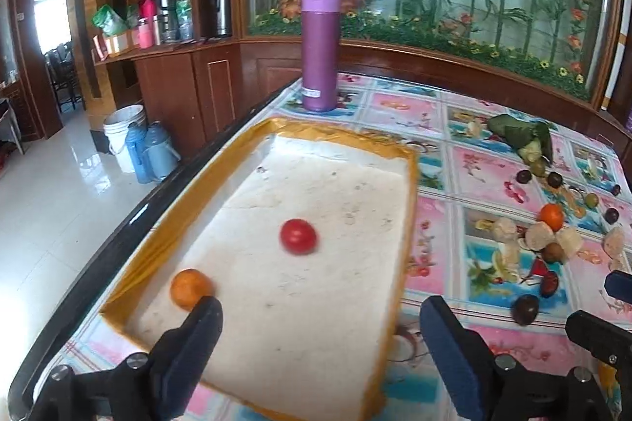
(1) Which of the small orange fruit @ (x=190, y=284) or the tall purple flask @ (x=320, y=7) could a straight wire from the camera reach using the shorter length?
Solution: The small orange fruit.
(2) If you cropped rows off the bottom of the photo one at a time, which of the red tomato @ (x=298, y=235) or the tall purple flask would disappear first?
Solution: The red tomato.
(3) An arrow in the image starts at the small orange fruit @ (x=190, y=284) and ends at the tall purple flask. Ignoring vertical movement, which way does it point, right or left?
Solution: Right.
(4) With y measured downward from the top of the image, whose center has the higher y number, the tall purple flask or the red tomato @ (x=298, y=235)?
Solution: The red tomato.
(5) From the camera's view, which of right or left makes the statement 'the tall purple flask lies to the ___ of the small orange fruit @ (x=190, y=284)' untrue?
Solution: Left.
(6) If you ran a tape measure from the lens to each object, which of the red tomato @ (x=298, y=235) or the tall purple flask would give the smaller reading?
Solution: The red tomato.
